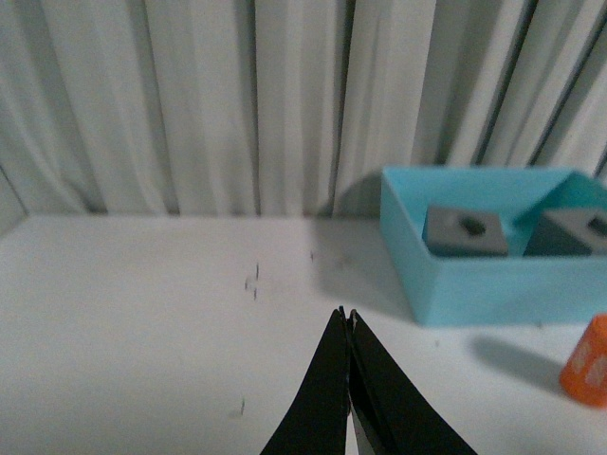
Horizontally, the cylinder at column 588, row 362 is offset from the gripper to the right.
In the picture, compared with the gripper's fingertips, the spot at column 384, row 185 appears higher.
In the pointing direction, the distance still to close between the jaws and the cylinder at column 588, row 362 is 16 cm.
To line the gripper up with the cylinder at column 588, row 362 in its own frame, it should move 25 cm to the right and 21 cm down.
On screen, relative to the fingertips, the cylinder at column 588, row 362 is lower.
